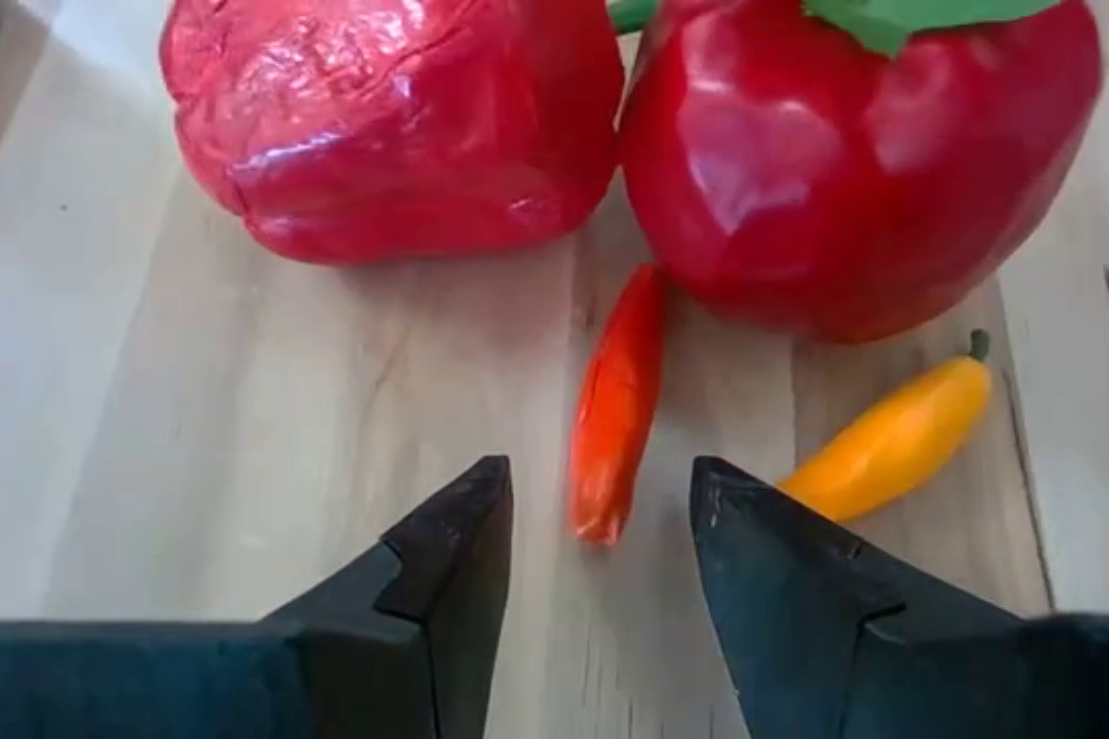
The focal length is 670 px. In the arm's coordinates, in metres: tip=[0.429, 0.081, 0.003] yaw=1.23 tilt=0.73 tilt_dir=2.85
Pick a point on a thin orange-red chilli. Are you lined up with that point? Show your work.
Thin orange-red chilli: pixel (623, 376)
Spot straight below the gripper: (609, 495)
Offset right in the picture ≈ 0.003 m
Offset up in the picture ≈ 0.021 m
Picture right, in the arm's axes = (cos(yaw), sin(yaw)) = (cos(1.23), sin(1.23)) = (0.334, 0.942)
Picture up, in the arm's axes = (-sin(yaw), cos(yaw)) = (-0.942, 0.334)
Move = offset right × picture right + offset up × picture up = 0.003 × (0.334, 0.942) + 0.021 × (-0.942, 0.334) = (-0.019, 0.010) m
New position = tip + move = (0.429, 0.081) + (-0.019, 0.010) = (0.410, 0.091) m
Length of the move = √((-0.019)² + 0.010²) = 0.021 m
Lined up (within 0.02 m)? 0.021 ≥ 0.02, so no
